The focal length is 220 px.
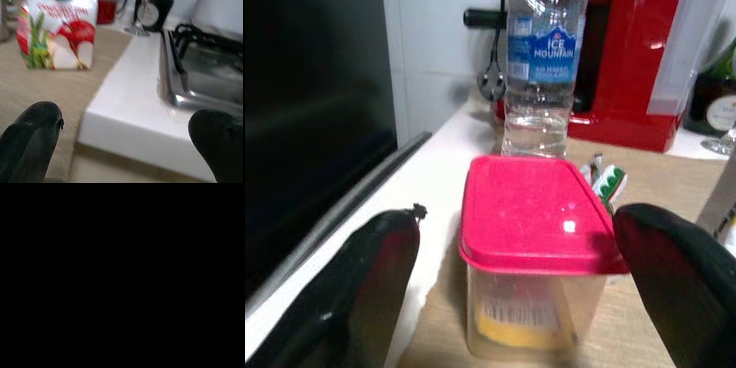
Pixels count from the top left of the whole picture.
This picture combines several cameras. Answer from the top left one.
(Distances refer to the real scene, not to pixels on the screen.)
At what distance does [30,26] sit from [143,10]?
371mm

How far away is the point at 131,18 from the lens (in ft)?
2.063

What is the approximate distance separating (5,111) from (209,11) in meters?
0.422

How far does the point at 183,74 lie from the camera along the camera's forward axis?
261mm

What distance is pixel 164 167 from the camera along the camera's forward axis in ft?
0.601

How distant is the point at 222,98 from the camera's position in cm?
22.4

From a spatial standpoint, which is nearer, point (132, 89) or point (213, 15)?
point (132, 89)

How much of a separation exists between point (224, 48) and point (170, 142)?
285mm

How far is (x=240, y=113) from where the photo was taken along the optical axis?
0.689 ft

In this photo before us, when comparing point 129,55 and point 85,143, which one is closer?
point 85,143

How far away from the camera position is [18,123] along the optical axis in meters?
0.071

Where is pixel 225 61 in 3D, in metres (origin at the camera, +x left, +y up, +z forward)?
(-0.172, 0.050, 0.366)

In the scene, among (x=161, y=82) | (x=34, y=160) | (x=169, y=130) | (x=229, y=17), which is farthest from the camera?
(x=229, y=17)

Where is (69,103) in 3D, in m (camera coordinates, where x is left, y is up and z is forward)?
(0.042, -0.010, 0.174)

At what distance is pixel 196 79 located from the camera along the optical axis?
0.837 ft

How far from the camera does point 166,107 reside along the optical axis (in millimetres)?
207

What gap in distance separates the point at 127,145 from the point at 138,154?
1.2 cm
